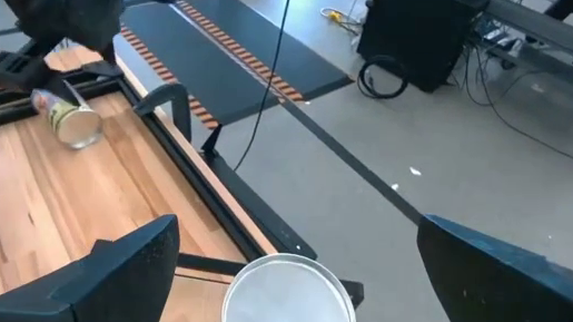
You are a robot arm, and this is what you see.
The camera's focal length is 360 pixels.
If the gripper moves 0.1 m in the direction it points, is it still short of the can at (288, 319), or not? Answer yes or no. no
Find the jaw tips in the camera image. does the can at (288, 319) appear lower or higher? lower
